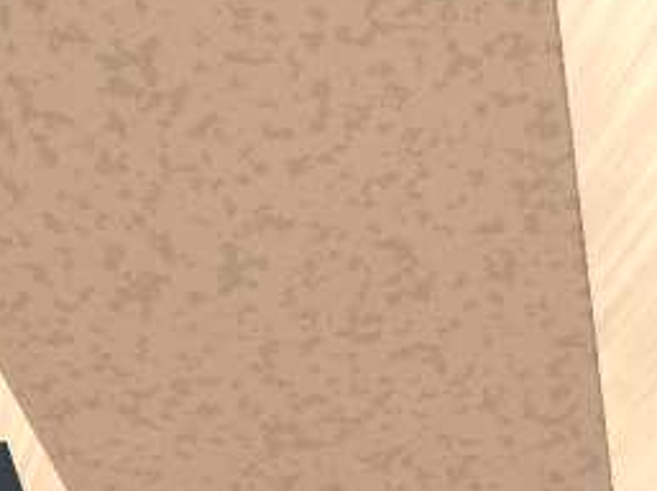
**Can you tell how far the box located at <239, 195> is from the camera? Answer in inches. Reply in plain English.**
It's about 8.3 inches away.

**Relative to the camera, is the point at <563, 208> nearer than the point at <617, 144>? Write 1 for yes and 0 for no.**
1

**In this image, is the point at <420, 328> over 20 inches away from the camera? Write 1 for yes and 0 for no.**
0

